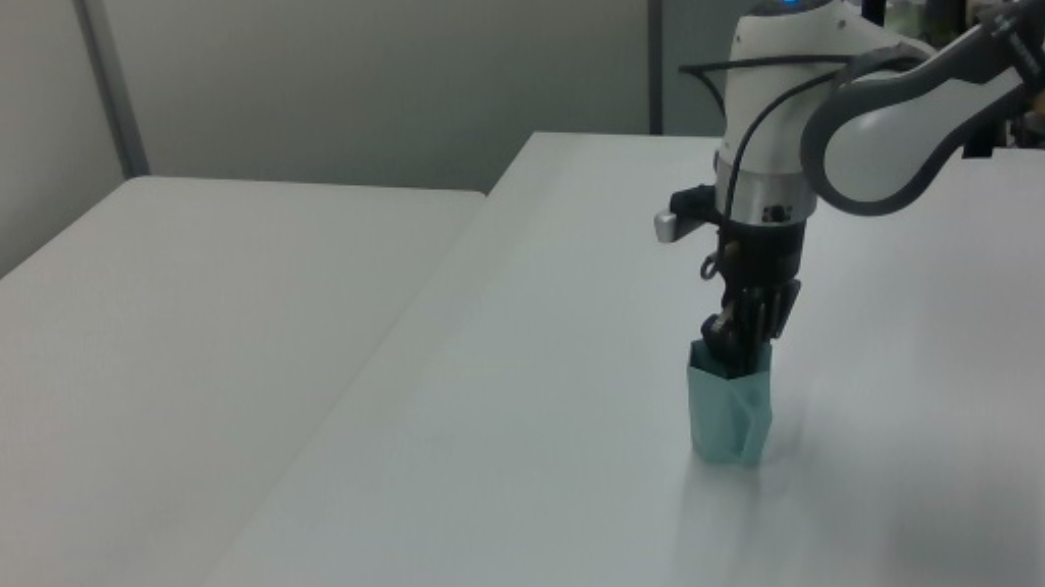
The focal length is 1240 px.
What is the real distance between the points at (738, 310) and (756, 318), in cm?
2.4
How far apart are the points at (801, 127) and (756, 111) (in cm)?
3.9
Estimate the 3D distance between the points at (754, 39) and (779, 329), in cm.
29.9
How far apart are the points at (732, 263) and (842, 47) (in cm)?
20.4
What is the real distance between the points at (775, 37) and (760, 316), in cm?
25.9
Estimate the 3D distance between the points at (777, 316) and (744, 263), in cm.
9.0
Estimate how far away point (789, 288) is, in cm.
117.2
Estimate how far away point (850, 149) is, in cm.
90.9
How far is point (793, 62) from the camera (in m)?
0.98
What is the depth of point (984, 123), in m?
0.88
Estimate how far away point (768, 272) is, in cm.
109.1
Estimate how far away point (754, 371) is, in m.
1.20
